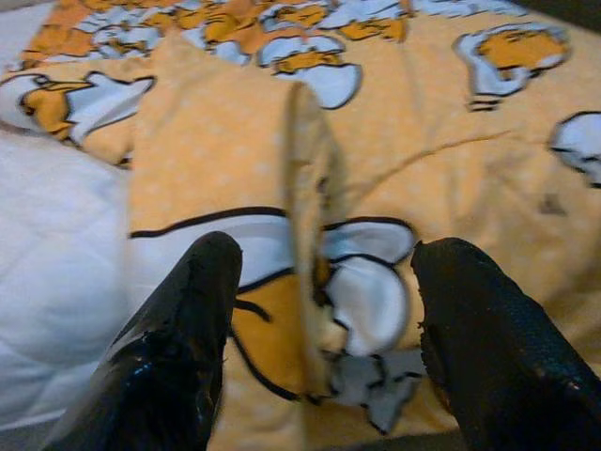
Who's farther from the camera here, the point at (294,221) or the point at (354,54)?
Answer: point at (354,54)
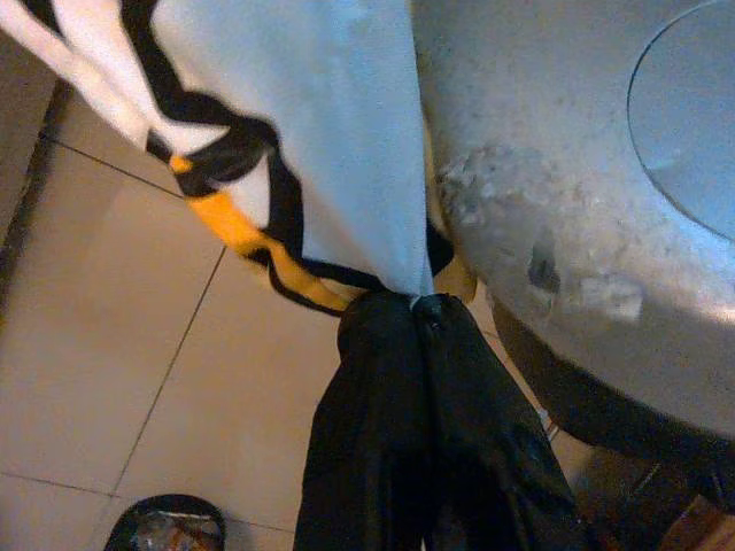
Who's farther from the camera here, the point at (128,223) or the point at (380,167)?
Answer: point at (128,223)
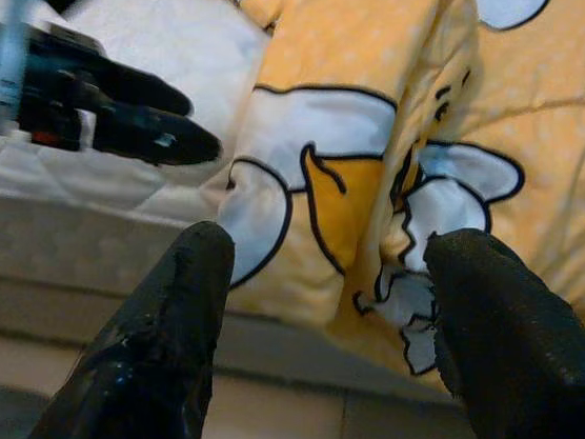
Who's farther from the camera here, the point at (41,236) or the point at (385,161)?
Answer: point at (41,236)
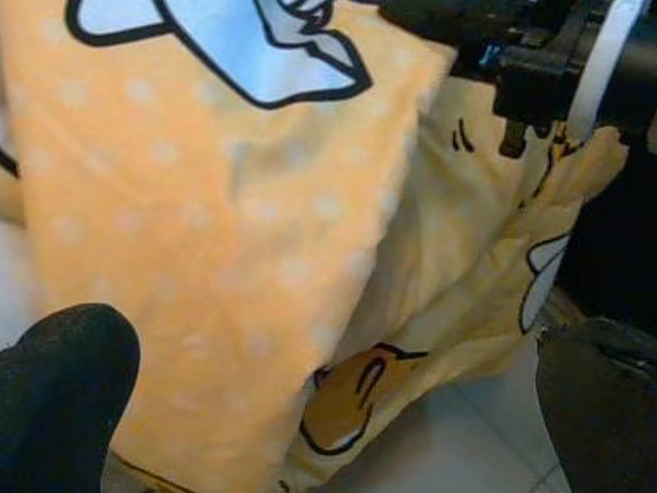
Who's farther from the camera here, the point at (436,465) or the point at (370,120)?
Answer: point at (436,465)
